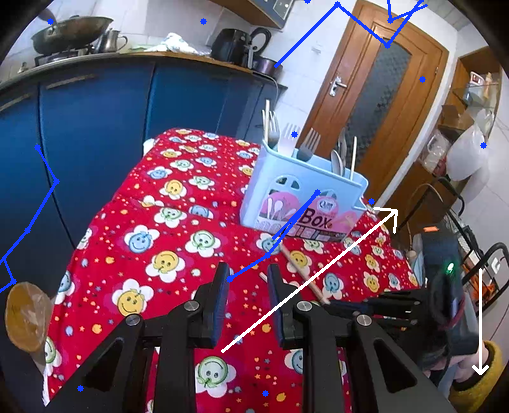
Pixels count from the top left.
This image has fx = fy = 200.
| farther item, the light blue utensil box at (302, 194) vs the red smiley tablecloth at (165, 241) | the light blue utensil box |
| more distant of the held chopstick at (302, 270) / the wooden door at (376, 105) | the wooden door |
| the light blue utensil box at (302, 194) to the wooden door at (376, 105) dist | 147.4cm |
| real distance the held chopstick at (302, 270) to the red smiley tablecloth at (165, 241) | 16.7cm |
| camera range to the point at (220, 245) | 22.9cm |
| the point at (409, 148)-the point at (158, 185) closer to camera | the point at (158, 185) |
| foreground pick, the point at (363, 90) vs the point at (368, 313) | the point at (368, 313) |
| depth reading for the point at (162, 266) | 18.4cm |
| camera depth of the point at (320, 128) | 138.2cm |
